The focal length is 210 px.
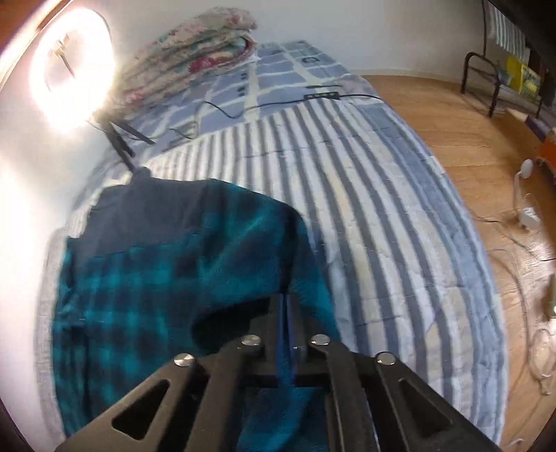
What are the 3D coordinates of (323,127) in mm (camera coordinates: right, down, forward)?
(62, -156, 261)

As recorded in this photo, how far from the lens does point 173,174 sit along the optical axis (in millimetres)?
305

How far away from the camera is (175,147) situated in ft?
1.204

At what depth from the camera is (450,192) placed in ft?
0.584

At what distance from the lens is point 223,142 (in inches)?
12.23

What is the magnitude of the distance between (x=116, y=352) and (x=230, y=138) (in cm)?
34.3

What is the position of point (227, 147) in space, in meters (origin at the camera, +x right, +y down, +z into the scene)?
(-0.076, -0.141, 0.298)

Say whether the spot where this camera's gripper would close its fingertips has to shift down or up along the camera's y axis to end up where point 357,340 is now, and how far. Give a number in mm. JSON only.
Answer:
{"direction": "down", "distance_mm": 36}

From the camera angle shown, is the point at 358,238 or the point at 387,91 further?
the point at 387,91

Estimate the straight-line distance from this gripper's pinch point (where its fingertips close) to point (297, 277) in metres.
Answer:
0.028

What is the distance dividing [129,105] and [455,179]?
52.79 inches

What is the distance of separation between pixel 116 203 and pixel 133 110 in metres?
0.751

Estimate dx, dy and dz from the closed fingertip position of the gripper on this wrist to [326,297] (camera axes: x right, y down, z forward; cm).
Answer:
(3.4, 0.4, 1.8)

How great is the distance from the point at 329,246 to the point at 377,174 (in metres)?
0.103

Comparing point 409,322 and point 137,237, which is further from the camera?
point 137,237

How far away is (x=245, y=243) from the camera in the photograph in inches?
6.67

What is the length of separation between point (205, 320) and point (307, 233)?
0.115 meters

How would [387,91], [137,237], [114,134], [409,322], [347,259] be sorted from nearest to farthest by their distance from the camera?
1. [409,322]
2. [347,259]
3. [137,237]
4. [114,134]
5. [387,91]

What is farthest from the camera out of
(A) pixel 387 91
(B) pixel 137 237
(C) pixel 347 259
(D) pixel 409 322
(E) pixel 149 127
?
(A) pixel 387 91

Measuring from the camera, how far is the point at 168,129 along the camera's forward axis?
45.4 cm

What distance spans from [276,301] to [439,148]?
0.855 meters

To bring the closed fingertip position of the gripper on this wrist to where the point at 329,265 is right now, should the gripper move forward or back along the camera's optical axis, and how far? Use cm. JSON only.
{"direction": "forward", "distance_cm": 4.0}

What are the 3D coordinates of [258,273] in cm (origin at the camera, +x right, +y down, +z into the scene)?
(-1.4, 2.4, 15.5)

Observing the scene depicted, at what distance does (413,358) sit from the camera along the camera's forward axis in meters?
0.113

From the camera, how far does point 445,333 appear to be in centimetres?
11.1

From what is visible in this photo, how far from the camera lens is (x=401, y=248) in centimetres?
16.1

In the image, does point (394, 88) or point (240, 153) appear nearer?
point (240, 153)
